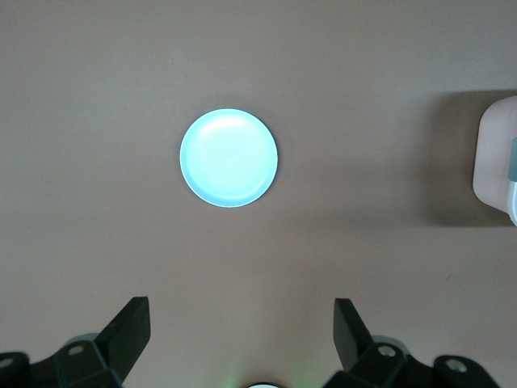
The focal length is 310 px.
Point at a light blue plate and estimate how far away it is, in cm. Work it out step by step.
Location: (229, 158)
Endpoints: (193, 123), (263, 193)
Apparent size = sqrt((263 - 193)^2 + (193 - 123)^2) = 99 px
True size ≈ 18.6 cm
Distance from the camera = focal length * true size / apparent size = 310 * 18.6 / 99 = 58.2 cm
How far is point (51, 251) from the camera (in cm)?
66.8
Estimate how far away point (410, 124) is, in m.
0.580
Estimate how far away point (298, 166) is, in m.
0.606
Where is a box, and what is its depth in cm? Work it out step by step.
Location: (494, 162)
Endpoints: (494, 103), (494, 208)
Apparent size = 208 - 103 = 105 px
True size ≈ 18.1 cm
Distance from the camera = focal length * true size / apparent size = 310 * 18.1 / 105 = 53.4 cm
